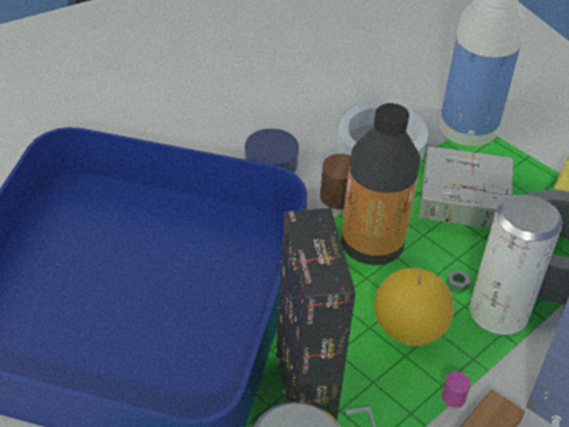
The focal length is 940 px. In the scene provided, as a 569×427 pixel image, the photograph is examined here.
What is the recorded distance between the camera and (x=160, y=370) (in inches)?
32.81

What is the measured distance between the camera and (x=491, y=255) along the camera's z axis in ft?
2.712

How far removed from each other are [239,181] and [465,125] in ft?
0.871

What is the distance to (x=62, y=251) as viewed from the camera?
92.8 centimetres

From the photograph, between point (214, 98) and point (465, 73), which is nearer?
point (465, 73)

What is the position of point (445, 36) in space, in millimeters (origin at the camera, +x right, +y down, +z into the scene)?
(203, -225, 1217)

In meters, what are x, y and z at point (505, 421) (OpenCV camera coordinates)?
(0.181, 0.171, 0.801)

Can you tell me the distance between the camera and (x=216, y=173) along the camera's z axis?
96.1cm

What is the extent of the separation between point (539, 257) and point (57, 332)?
16.90 inches

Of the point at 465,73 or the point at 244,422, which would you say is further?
the point at 465,73

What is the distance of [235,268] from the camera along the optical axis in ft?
3.025

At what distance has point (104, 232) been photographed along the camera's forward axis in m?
0.948

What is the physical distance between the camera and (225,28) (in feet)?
3.988

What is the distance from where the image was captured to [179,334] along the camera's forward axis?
86.3cm

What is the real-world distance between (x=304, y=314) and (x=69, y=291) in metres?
0.306

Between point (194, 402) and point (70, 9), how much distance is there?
25.19 inches

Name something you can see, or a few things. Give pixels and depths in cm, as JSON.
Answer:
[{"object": "can", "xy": [514, 262], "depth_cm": 81.1}, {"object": "bin", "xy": [116, 294], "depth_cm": 89.2}, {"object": "bottle", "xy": [381, 189], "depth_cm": 86.3}, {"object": "cylinder", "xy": [335, 181], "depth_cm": 96.2}]
